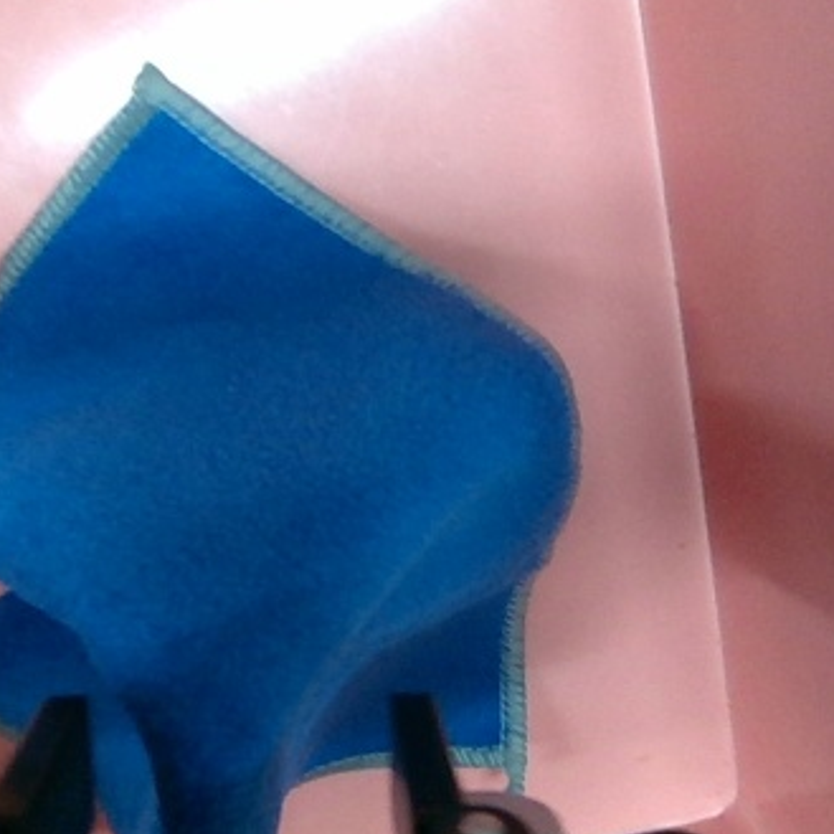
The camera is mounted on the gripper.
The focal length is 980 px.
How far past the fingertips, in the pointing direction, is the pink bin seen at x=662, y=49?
61 millimeters

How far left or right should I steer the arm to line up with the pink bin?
89 millimeters to the right

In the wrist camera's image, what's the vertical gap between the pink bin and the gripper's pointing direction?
125 millimeters up

